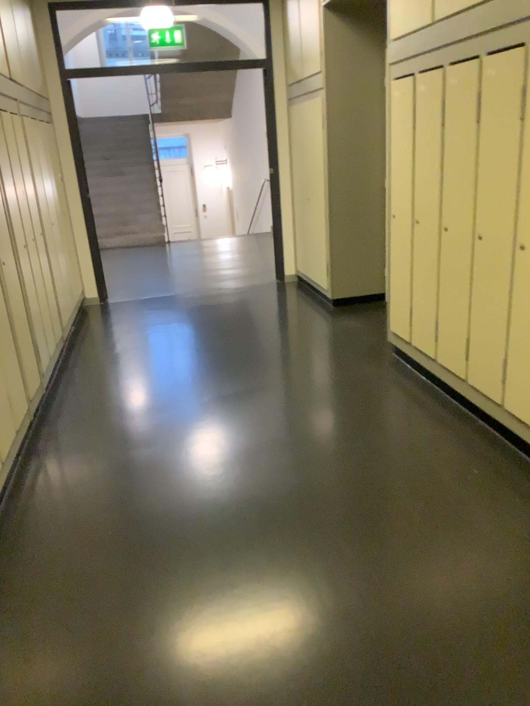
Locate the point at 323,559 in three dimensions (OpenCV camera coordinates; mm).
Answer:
(220, 798, 2150)

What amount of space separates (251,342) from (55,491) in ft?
7.11

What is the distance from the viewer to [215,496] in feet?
8.50

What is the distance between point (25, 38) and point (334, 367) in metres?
3.05

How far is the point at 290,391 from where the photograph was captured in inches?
142

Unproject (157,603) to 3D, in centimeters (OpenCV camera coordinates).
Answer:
(-37, 89, 199)

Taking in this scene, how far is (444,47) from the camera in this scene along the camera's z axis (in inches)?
112

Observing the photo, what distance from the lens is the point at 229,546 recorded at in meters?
2.27

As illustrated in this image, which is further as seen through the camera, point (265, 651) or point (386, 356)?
point (386, 356)

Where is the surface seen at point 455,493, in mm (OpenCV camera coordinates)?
(818, 634, 2469)

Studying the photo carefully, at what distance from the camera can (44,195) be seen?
4.07 metres

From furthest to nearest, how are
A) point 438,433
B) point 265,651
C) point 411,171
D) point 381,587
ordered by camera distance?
point 411,171
point 438,433
point 381,587
point 265,651

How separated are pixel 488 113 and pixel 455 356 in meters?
1.26

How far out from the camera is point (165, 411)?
11.4ft

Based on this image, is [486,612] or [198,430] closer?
[486,612]

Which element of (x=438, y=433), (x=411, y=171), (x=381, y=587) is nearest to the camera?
(x=381, y=587)

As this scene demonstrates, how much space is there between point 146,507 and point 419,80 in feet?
8.67

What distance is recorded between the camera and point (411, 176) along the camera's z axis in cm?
343

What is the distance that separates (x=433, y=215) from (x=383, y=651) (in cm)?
229

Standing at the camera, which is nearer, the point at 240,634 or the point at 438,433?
the point at 240,634

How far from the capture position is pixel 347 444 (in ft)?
9.68

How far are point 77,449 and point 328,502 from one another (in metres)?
1.40

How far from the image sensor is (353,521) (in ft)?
7.71
